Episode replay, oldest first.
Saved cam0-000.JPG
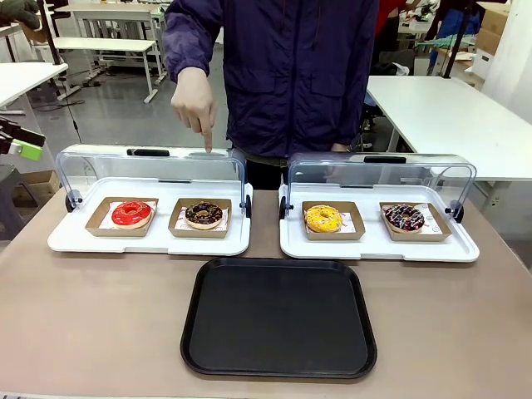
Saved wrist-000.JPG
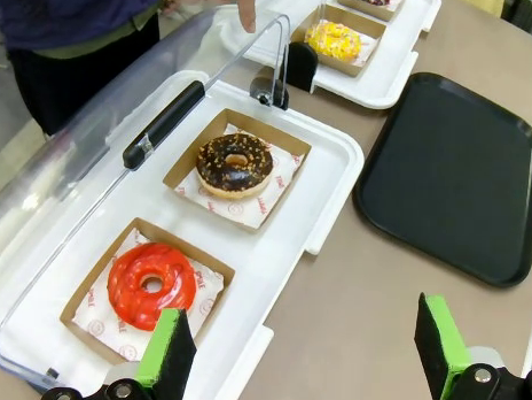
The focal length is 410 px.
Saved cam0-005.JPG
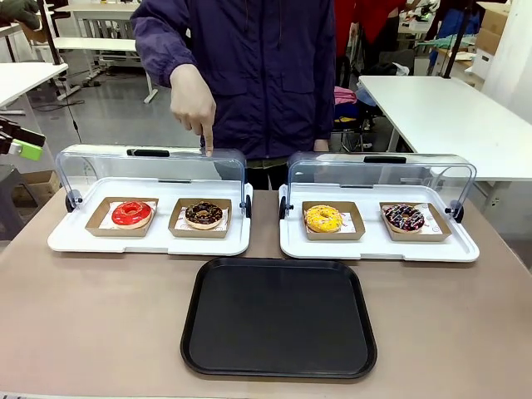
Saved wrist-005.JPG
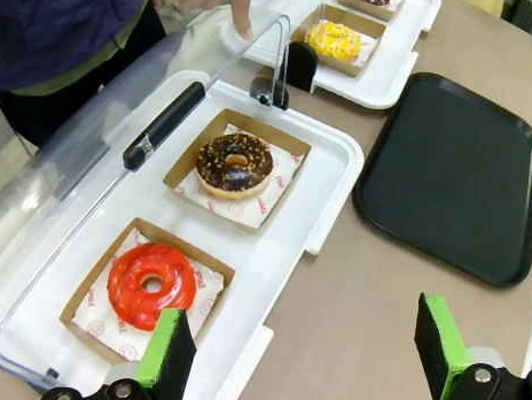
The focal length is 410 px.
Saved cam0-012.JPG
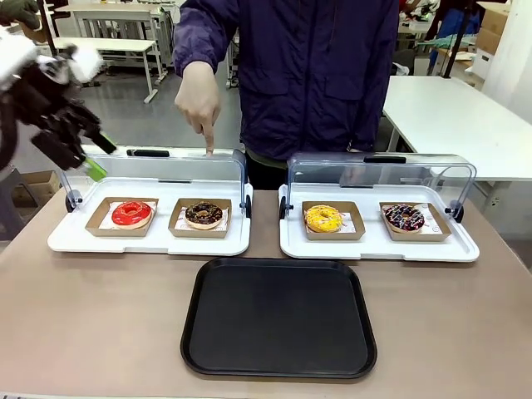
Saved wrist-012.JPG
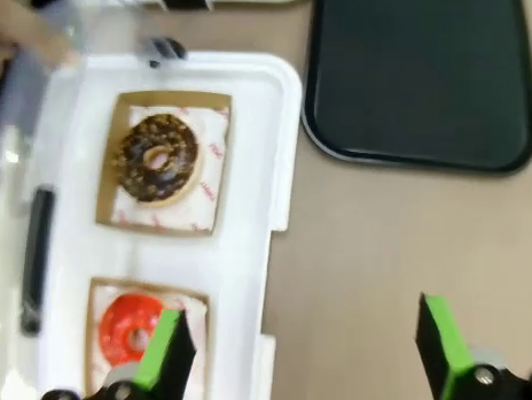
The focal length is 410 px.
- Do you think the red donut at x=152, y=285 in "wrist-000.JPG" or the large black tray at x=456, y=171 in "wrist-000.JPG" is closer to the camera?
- The red donut
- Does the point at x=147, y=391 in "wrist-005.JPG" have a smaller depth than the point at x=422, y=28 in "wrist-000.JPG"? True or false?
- True
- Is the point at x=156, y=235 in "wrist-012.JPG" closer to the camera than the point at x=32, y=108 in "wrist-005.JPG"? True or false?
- True
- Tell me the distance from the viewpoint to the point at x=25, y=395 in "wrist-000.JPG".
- 356 mm
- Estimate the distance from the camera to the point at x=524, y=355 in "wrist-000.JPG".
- 414 mm
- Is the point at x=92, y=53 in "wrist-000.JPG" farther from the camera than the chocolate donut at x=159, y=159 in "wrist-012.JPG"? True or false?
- True
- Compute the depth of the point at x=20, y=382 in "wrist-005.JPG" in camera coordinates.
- 364 mm
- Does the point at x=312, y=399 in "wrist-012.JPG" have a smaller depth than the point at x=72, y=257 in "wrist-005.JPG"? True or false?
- True
